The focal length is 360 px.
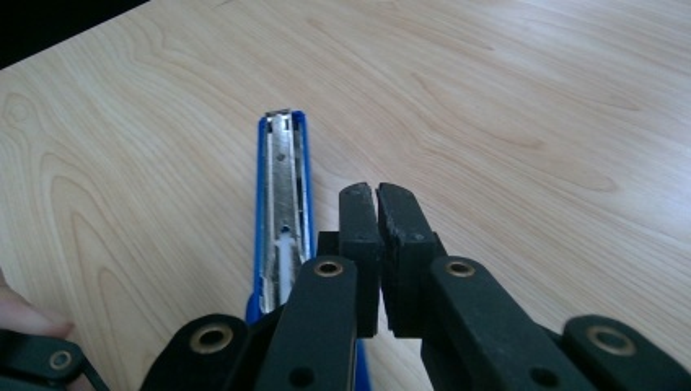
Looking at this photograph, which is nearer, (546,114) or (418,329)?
(418,329)

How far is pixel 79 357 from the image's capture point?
102 mm

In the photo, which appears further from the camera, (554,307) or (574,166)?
(574,166)

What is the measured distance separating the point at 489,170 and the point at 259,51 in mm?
201

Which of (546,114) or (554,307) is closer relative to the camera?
(554,307)

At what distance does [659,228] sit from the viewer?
0.167m

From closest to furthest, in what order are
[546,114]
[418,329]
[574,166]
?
1. [418,329]
2. [574,166]
3. [546,114]

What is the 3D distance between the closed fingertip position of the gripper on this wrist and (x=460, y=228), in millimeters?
83

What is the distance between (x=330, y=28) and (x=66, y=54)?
239mm

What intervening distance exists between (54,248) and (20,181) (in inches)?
2.79

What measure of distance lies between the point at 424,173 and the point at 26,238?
0.233 metres

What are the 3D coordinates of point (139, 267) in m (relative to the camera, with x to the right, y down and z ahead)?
(-0.108, 0.038, 0.185)

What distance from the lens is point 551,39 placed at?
0.836ft

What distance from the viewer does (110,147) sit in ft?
0.787

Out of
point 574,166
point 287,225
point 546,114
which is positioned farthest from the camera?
point 546,114

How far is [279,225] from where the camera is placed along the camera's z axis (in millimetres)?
152

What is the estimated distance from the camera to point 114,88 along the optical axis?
0.912 feet

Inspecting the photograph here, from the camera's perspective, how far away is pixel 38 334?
10.7cm

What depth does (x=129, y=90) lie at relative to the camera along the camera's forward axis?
0.275 m

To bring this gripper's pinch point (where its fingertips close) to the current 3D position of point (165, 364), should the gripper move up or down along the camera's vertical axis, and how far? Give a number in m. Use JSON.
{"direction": "down", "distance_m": 0.017}

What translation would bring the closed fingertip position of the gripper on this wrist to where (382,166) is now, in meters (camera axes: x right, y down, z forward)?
(0.013, -0.023, 0.093)

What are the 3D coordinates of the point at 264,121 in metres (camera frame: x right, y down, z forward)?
(-0.041, -0.038, 0.181)

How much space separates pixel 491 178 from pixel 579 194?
4.4cm

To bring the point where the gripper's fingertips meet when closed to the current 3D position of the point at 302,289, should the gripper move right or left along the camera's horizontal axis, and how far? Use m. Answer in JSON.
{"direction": "left", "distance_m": 0.016}

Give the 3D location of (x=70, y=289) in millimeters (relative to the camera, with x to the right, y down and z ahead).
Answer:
(-142, 49, 183)

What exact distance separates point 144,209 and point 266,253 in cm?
10.6

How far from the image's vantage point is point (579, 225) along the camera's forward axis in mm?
172
